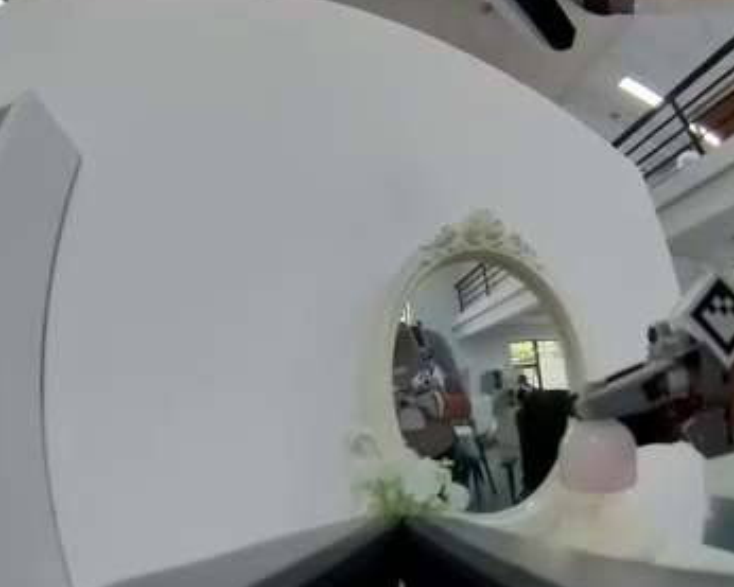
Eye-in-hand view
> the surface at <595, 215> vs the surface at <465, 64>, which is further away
the surface at <465, 64>
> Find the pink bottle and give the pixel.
<597, 460>
